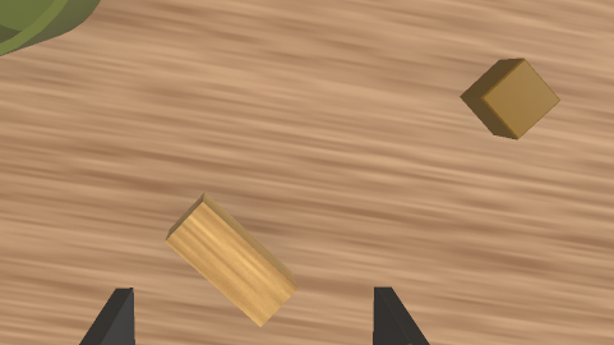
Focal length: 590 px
Along the gripper's pointing direction, the block @ (x=231, y=260) lies ahead of the fingertips by 10.1 centimetres.
Aligning the claw with the cube @ (x=509, y=97) in the gripper frame takes 10.2 centimetres right and 4.9 centimetres up.
The camera sees the cube @ (x=509, y=97) at a depth of 23.4 centimetres.
Distance from the fingertips to the spot at pixel (x=567, y=295): 19.7 centimetres.
